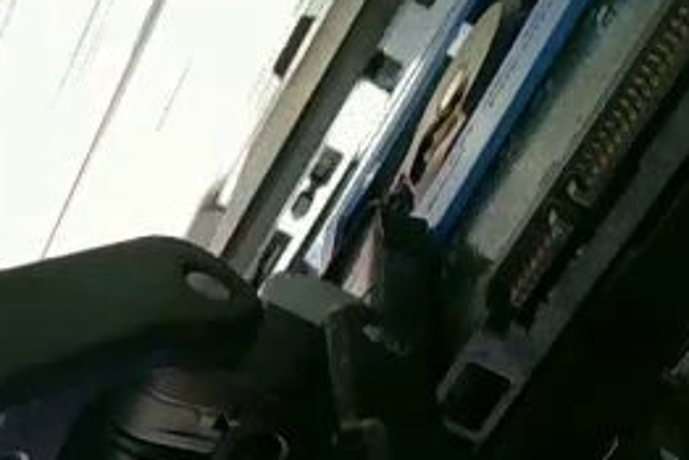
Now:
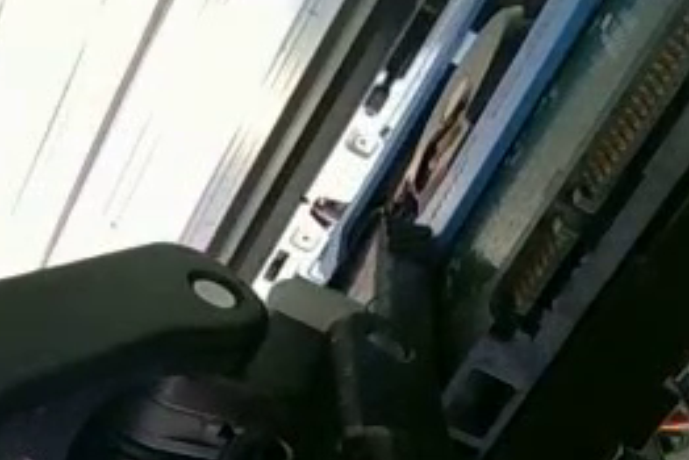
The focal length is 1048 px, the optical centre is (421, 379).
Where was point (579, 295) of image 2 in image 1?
moved
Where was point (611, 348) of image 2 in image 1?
moved
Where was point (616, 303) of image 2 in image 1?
moved
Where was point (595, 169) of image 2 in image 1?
moved
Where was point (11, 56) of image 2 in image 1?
out of view
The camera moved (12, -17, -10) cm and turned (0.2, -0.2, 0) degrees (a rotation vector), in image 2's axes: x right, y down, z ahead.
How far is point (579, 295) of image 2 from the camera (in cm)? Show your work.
Same point in image 1: it moved, so can't triangulate
Estimated depth ≈ 12.0 cm
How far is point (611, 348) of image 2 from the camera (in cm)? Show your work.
Same point in image 1: it moved, so can't triangulate
Estimated depth ≈ 12.2 cm
